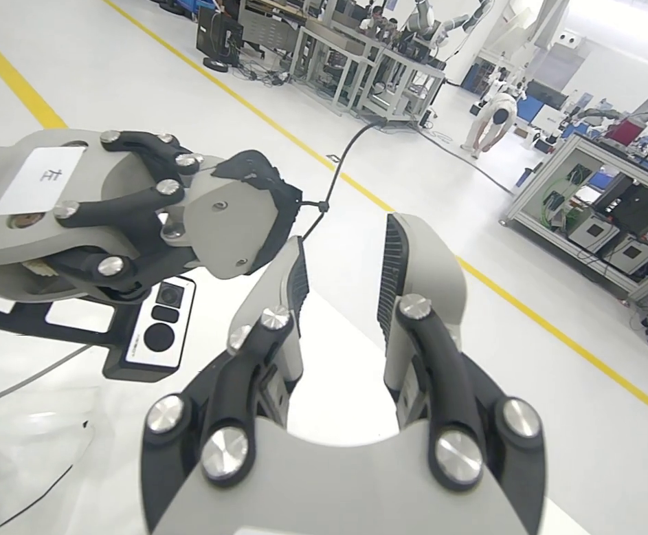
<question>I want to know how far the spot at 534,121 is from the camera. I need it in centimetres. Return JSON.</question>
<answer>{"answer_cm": 498.0}</answer>
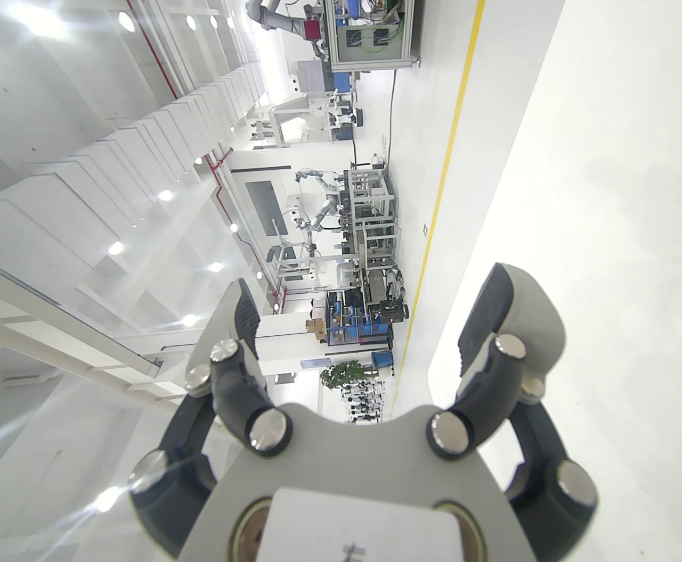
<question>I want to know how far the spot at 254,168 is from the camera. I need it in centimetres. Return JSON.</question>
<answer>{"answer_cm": 641.5}</answer>
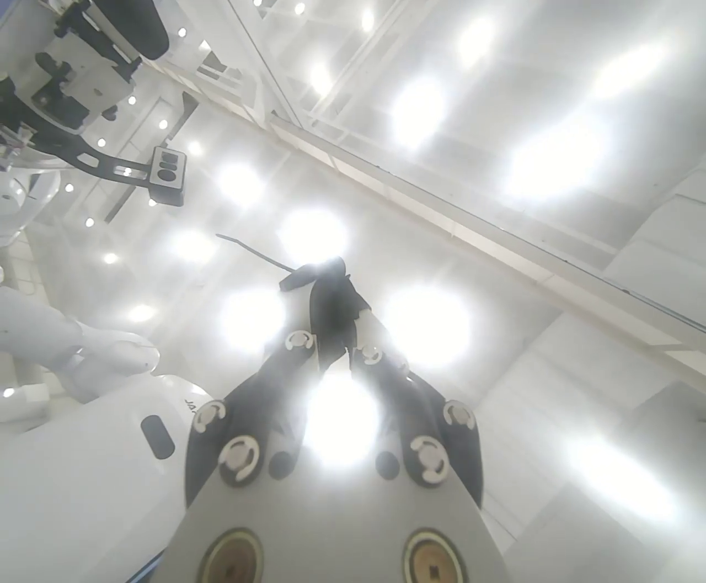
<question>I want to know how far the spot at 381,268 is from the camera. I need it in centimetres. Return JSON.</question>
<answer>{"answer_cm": 464.9}</answer>
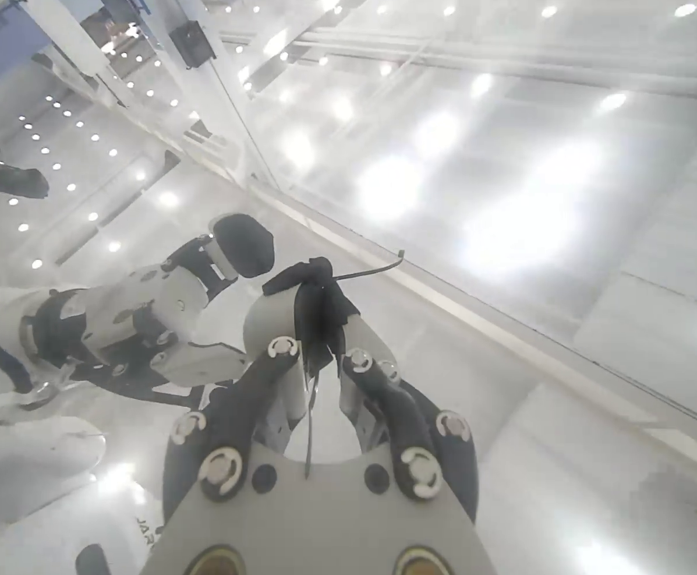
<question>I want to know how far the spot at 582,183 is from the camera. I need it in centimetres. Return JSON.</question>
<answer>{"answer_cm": 401.6}</answer>
